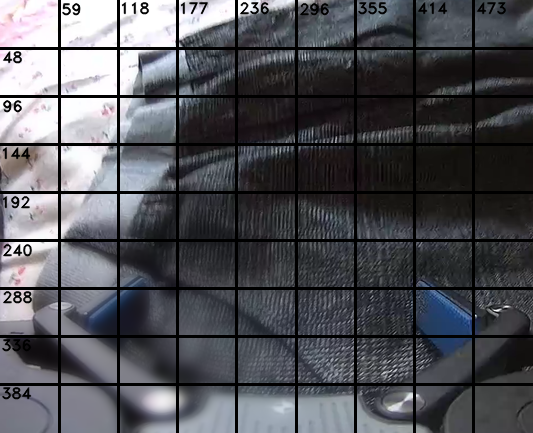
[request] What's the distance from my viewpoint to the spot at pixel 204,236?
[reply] 0.204 meters.
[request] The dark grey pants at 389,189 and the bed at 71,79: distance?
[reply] 0.317 meters.
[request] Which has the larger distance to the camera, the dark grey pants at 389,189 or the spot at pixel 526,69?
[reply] The spot at pixel 526,69.
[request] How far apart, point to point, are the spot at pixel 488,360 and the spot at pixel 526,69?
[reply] 0.258 meters.
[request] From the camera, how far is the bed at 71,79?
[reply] 0.349 meters.
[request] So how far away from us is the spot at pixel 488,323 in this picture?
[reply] 0.093 meters.
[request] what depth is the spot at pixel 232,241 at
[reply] 0.200 meters.
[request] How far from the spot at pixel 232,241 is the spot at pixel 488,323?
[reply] 0.131 meters.
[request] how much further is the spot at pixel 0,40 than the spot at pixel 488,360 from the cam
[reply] 0.494 meters.
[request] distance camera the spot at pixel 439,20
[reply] 0.303 meters.
